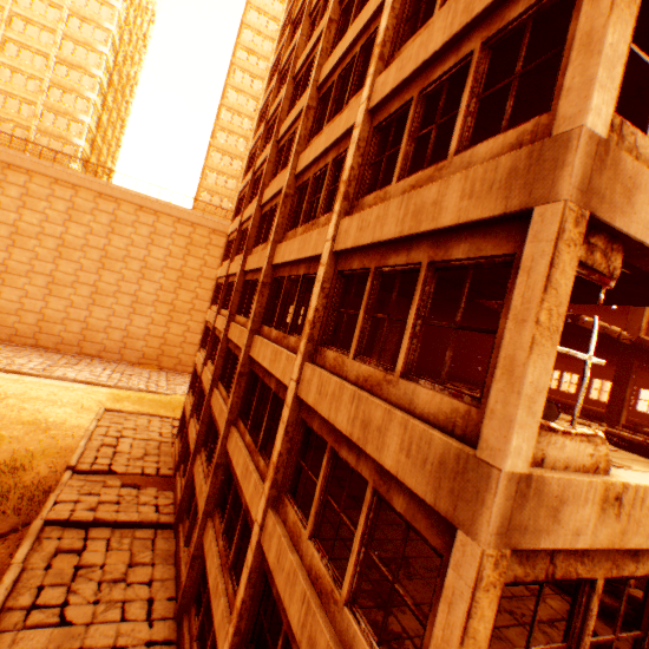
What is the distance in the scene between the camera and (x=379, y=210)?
20.4ft

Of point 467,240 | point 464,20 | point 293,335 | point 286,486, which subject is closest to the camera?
point 467,240

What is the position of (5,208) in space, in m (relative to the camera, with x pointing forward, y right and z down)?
(37.12, -31.57, -11.55)

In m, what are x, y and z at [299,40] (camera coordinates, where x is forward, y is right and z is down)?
(16.90, -1.15, -12.92)

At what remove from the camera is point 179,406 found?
33.4 metres

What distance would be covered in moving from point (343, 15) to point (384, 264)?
11.1 m

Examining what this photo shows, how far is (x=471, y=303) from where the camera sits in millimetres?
11661

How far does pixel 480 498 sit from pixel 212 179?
56969mm

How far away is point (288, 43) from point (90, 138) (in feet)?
135

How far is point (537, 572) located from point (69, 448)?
25.5 m

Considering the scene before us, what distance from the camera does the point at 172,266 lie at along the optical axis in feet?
142

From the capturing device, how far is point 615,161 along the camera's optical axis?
338 cm

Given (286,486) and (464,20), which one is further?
(286,486)

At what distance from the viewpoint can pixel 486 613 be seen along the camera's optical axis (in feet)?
10.7

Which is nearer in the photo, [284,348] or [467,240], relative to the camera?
[467,240]

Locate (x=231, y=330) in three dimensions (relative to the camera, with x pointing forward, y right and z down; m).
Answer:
(16.09, -3.94, 0.25)

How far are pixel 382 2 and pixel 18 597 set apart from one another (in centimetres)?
1912

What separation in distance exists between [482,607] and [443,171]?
190 inches

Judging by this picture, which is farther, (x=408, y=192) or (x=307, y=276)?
(x=307, y=276)

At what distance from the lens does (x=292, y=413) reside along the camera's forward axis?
7694 mm

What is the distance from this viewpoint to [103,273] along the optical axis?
134ft

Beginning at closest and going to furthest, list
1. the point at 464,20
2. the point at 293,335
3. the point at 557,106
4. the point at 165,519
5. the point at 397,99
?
the point at 557,106 < the point at 464,20 < the point at 397,99 < the point at 293,335 < the point at 165,519

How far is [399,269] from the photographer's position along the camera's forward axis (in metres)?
5.63
